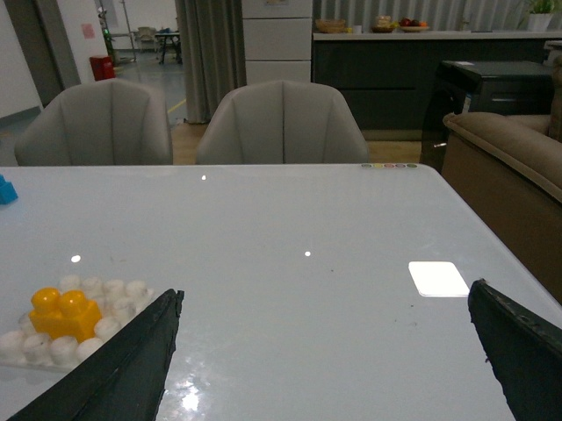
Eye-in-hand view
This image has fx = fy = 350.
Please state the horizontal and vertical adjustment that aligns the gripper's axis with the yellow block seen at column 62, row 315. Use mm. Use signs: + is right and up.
(-247, -214)
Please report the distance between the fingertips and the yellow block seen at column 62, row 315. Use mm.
380
